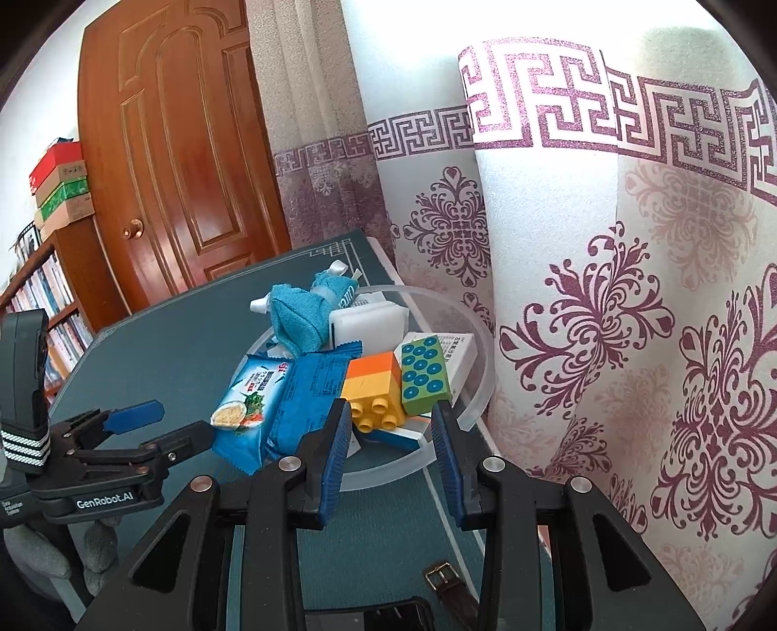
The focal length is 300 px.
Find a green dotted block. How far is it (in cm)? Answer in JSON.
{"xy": [425, 376], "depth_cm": 18.3}
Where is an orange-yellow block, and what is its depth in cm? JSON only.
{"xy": [372, 389], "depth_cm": 17.3}
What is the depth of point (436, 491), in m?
0.168
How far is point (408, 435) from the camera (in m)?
0.171
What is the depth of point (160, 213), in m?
0.735
